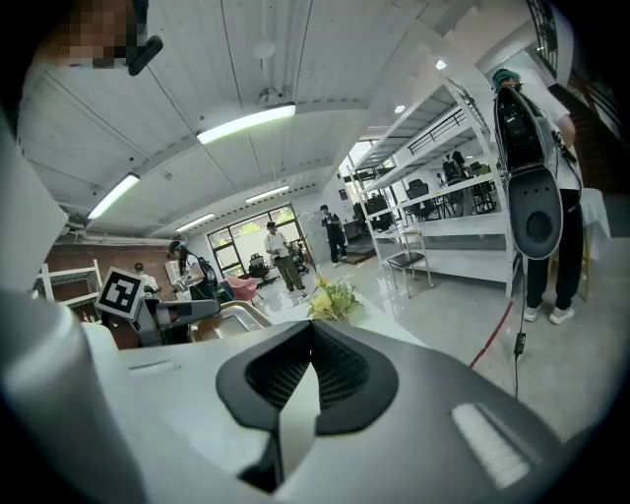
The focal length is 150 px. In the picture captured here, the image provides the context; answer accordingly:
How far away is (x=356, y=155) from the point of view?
5.841 meters

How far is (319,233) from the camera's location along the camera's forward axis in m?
4.802

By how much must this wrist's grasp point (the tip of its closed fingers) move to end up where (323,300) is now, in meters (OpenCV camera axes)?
(0.035, 0.087, 0.279)

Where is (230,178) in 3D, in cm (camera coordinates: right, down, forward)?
(-179.8, -153.7, 285.8)

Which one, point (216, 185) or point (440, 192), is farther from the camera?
point (216, 185)

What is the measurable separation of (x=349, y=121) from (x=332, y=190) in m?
2.592

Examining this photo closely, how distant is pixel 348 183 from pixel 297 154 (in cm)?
249.2

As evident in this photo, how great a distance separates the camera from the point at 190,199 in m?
2.785

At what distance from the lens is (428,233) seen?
51.64 inches

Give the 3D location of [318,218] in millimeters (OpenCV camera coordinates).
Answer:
(184, -998, 4790)

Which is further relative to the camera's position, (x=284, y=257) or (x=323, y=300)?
(x=284, y=257)

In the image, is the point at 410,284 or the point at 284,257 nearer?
the point at 410,284

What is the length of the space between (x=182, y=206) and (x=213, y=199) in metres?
0.792

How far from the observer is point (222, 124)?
3.845 feet

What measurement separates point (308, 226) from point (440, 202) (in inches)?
147.52

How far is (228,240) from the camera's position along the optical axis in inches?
174.80

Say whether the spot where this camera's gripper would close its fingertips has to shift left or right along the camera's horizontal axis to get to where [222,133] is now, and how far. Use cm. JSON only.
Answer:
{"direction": "left", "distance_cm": 101.2}

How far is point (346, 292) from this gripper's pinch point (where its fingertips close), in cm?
32.9

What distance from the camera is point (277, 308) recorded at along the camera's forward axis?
2652mm

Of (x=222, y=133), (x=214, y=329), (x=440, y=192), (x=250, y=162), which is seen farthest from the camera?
(x=250, y=162)

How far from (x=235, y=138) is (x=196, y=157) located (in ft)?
2.351

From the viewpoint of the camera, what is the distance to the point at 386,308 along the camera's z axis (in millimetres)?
1504

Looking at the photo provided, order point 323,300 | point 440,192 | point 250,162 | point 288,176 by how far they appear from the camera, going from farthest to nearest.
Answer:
point 288,176 → point 250,162 → point 440,192 → point 323,300

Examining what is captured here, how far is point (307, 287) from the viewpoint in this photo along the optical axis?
10.466 ft

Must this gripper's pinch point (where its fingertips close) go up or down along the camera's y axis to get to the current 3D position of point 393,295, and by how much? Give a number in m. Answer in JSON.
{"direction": "down", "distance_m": 0.532}

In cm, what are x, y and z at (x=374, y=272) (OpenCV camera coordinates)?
(111.2, 42.6, 254.9)

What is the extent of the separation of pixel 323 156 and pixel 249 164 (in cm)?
184.8
